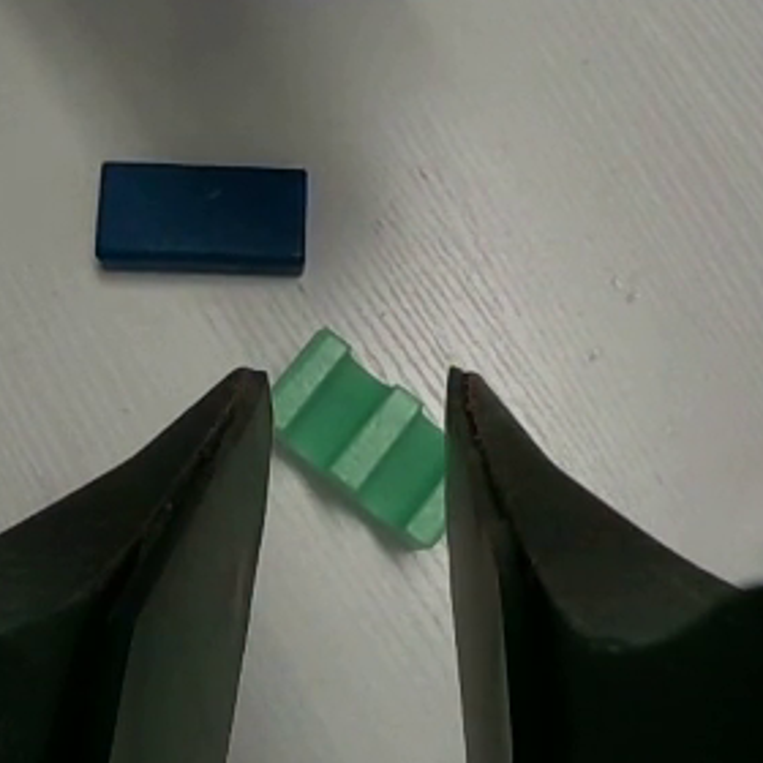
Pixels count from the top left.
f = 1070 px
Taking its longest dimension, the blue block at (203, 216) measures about 5.9 cm.
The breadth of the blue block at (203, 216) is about 3.1 cm.
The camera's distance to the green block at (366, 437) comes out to 28.4 cm.
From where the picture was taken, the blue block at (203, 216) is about 30.9 cm away.
